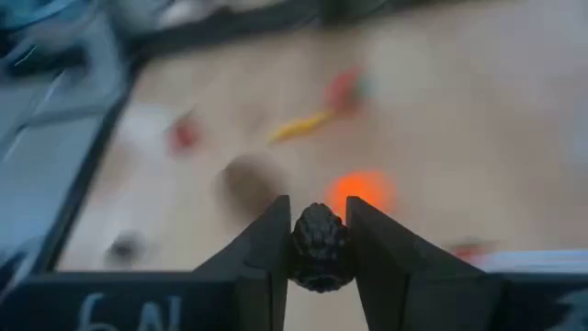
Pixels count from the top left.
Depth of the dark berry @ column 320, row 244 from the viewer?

9.0 cm.

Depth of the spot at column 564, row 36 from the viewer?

35.4 cm.

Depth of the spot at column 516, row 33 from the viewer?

37.2 cm.

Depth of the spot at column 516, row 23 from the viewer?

38.2 cm.

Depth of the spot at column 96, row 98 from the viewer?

47.2 cm.

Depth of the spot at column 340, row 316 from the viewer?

23.3 cm.

